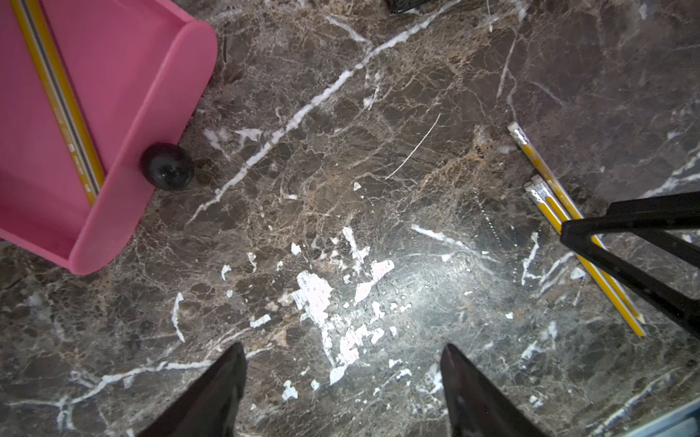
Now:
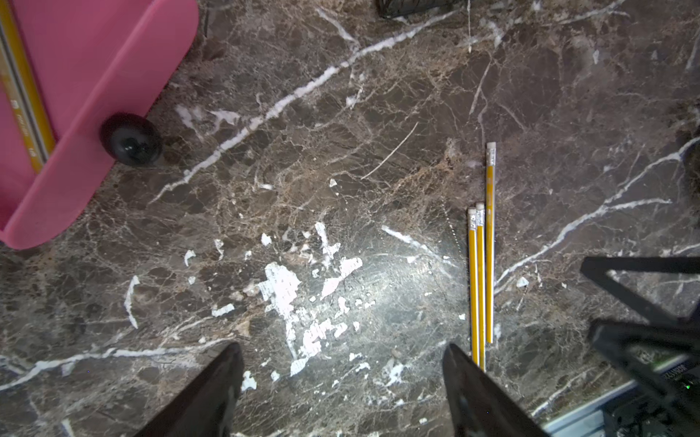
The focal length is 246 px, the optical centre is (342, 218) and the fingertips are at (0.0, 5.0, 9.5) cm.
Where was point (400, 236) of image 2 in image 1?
[432, 234]
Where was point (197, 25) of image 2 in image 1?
[217, 52]
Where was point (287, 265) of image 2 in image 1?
[318, 272]
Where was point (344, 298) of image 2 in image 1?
[378, 303]
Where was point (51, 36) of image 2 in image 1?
[96, 83]
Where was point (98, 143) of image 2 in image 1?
[139, 172]
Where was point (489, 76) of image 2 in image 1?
[515, 53]
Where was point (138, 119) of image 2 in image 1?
[171, 147]
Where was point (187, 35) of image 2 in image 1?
[209, 62]
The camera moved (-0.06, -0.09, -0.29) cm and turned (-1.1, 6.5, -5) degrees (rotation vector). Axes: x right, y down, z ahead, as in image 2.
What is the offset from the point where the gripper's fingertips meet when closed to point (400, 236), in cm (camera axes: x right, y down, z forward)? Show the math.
Match in image 1: (432, 234)
Lens distortion: small
Without the rotation = (432, 234) rotated by (1.1, -6.5, 5) degrees = (400, 235)
Parallax in y = 235 − 236 = -1 px, too small to triangulate
Estimated depth ≈ 22.6 cm
Right of the camera = (x − centre x) × depth / focal length = (400 − 342) × 22.6 / 246 = 5.3 cm
Down from the camera = (y − centre y) × depth / focal length = (236 − 218) × 22.6 / 246 = 1.7 cm
Offset = (right, down, depth) − fingertips = (5.3, 1.7, 22.6) − (0.0, 5.0, 9.5) = (5.3, -3.3, 13.1) cm
Between the fingers? no
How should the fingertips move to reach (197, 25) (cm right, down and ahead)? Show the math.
Match in image 1: (217, 52)
Lens distortion: small
Without the rotation = (217, 52) rotated by (1.1, -6.5, 5) degrees = (194, 21)
Parallax in y = 21 − 25 = -4 px, too small to triangulate
Estimated depth ≈ 16.7 cm
Right of the camera ≈ -9.8 cm
Down from the camera ≈ -12.4 cm
Offset = (right, down, depth) − fingertips = (-9.8, -12.4, 16.7) − (0.0, 5.0, 9.5) = (-9.8, -17.4, 7.2) cm
Between the fingers? no
